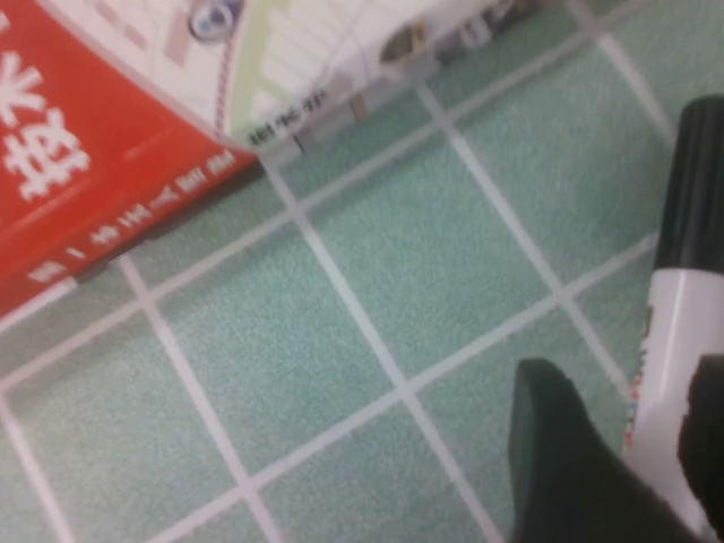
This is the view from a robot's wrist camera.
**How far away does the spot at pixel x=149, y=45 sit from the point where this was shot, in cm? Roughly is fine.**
15 centimetres.

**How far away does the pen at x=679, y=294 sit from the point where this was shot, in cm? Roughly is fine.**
14 centimetres.

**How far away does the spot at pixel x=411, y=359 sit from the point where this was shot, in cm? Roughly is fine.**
15 centimetres.

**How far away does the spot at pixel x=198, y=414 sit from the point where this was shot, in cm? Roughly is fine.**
15 centimetres.

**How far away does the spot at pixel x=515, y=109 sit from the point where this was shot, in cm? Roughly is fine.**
16 centimetres.

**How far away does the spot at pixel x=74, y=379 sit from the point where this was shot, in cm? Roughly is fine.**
16 centimetres.

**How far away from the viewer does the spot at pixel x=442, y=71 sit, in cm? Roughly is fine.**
17 centimetres.

